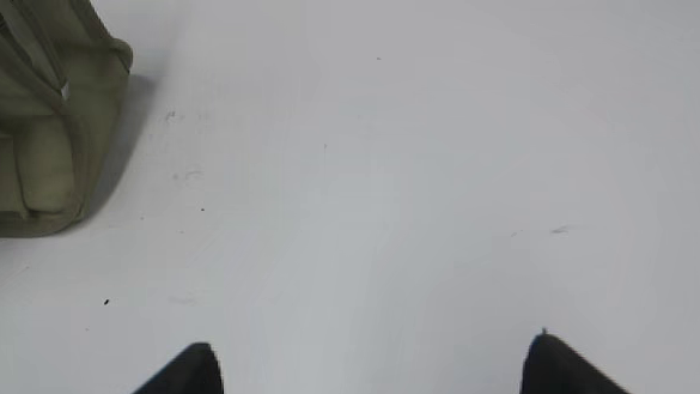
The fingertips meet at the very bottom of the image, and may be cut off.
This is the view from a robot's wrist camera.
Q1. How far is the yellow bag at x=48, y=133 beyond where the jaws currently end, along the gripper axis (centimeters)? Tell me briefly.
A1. Around 26.8 centimeters to go.

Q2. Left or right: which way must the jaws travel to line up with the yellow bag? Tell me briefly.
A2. Pretty sure it's left.

